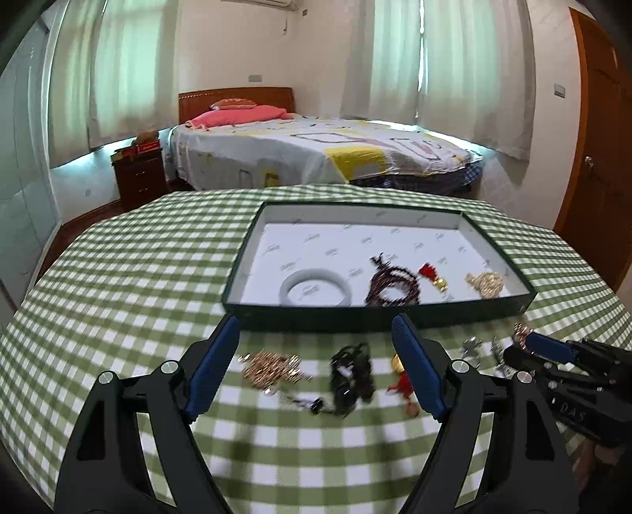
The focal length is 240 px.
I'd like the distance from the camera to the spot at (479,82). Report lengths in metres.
approx. 1.03 m
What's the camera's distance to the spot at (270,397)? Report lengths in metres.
approx. 0.15 m
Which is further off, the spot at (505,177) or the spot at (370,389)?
the spot at (505,177)
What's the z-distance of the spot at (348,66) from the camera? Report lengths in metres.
approx. 1.73 m
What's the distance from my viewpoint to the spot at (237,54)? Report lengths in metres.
approx. 1.85 m
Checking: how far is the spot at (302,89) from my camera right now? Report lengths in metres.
approx. 2.37 m
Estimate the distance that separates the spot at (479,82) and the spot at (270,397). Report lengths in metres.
approx. 1.90 m
